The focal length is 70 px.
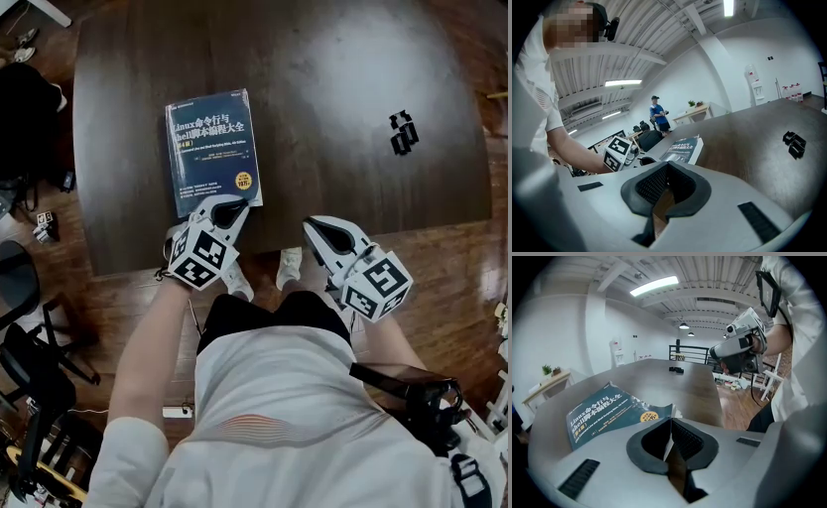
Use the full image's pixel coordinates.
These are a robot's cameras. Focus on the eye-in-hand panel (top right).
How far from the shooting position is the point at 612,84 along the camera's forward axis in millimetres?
1600

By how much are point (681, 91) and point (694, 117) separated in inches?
41.77

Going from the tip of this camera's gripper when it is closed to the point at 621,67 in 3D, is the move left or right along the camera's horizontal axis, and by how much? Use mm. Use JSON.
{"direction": "left", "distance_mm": 1524}

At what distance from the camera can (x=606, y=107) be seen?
10.928 feet

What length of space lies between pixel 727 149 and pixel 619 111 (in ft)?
17.419

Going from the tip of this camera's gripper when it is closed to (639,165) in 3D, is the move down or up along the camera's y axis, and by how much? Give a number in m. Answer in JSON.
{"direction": "down", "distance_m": 0.069}

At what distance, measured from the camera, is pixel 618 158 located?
15.7 centimetres

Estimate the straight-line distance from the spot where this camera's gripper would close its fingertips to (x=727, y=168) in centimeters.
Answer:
21.8

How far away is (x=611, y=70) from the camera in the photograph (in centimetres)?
166.8

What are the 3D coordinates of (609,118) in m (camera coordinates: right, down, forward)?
(-3.871, -0.393, 4.091)

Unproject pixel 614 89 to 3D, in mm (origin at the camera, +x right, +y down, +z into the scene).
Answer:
(-2087, -1350, 2321)

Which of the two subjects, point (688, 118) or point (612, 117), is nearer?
point (688, 118)

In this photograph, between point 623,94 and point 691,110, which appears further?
point 623,94

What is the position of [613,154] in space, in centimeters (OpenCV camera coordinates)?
(-14.2, 7.6, 15.5)

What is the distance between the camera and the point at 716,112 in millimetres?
2182

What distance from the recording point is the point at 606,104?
3.339m

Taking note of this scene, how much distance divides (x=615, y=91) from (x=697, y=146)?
11.011ft

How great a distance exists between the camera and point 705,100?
2227 millimetres

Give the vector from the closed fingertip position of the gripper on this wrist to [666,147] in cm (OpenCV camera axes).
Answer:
(-1.2, 11.9, 43.3)

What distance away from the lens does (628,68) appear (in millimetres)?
1988

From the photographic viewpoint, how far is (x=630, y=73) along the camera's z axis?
7.701 ft

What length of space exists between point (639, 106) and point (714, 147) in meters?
4.547

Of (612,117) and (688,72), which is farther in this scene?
(612,117)

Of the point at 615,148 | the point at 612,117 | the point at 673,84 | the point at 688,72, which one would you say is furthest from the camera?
the point at 612,117

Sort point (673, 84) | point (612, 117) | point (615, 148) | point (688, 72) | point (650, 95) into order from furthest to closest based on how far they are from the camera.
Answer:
point (612, 117)
point (650, 95)
point (673, 84)
point (688, 72)
point (615, 148)

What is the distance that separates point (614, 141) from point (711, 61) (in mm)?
2535

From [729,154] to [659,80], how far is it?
3327mm
